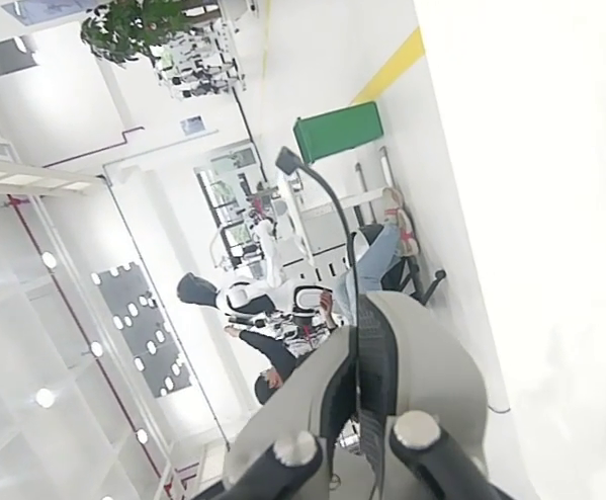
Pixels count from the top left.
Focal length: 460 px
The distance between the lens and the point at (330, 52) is 3.14 m.
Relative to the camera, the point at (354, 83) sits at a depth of 2.83 m.
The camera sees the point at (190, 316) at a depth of 6.57 m.
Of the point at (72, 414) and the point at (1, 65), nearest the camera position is the point at (72, 414).
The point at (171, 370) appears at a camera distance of 6.79 m.
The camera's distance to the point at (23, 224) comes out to 6.62 m.
